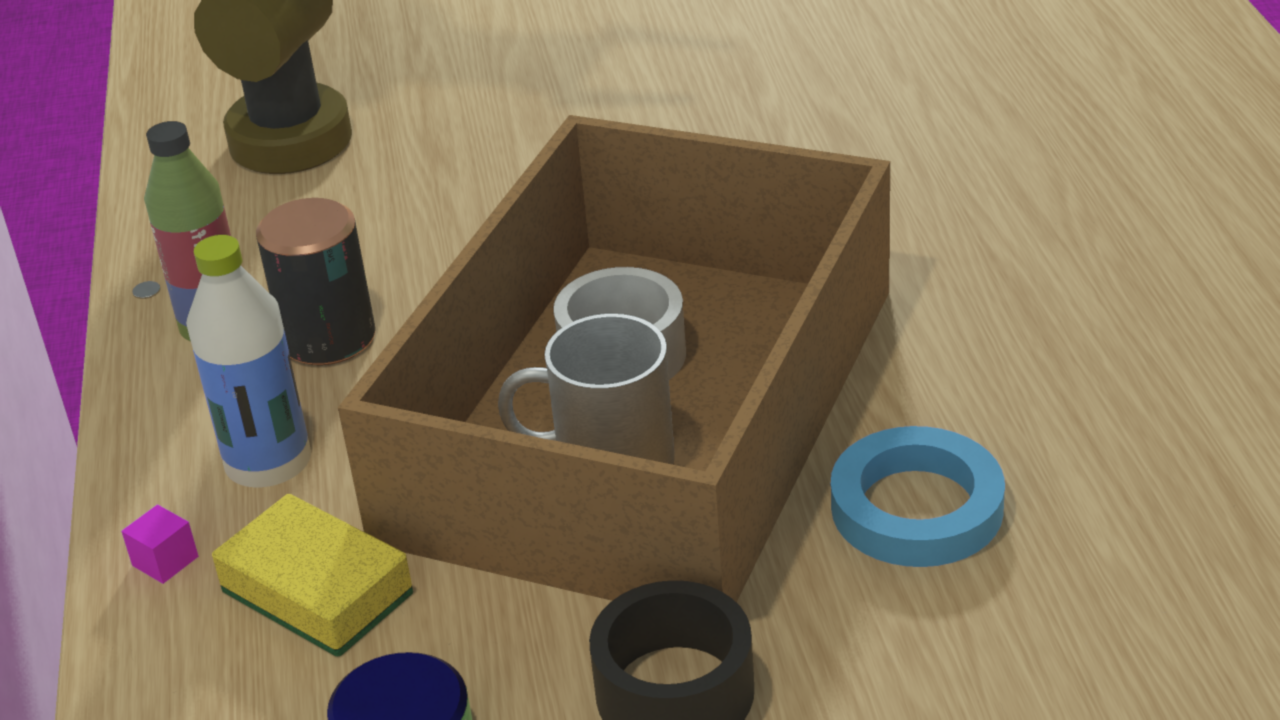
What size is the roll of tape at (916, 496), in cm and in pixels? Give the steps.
Real size ≈ 11.3 cm
Edges: (831, 496), (1003, 496)
Size in the image = 1003 - 831 = 172 px
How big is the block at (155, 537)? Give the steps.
Real size ≈ 4.4 cm
Edges: (140, 517), (180, 570)
Size in the image = √((180 - 140)² + (570 - 517)²) = 66 px
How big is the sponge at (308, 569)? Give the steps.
Real size ≈ 11.7 cm
Edges: (240, 531), (387, 614)
Size in the image = √((387 - 240)² + (614 - 531)²) = 169 px
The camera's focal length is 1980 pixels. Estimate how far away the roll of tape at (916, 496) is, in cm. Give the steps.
Depth = focal length × real size / size in the image = 1980 × 11.3 / 172 = 130.1 cm
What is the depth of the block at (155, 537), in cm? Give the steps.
Depth = focal length × real size / size in the image = 1980 × 4.4 / 66 = 132.0 cm
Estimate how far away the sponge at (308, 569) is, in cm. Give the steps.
Depth = focal length × real size / size in the image = 1980 × 11.7 / 169 = 137.1 cm
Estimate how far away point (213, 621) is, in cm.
130.3
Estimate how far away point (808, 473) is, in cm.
137.7
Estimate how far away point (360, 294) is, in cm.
149.9
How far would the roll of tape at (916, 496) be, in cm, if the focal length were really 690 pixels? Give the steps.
Depth = focal length × real size / size in the image = 690 × 11.3 / 172 = 45.3 cm
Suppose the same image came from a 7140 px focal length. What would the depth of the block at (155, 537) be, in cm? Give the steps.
Depth = focal length × real size / size in the image = 7140 × 4.4 / 66 = 476.0 cm
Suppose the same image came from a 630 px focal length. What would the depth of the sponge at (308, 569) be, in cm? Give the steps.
Depth = focal length × real size / size in the image = 630 × 11.7 / 169 = 43.6 cm
